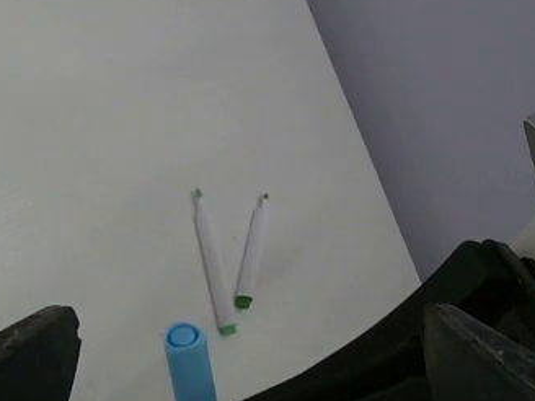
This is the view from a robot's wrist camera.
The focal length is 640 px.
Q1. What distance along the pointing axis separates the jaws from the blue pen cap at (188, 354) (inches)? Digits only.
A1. 0.4

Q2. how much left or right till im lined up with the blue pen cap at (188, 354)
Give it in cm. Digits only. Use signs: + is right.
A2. -1.9

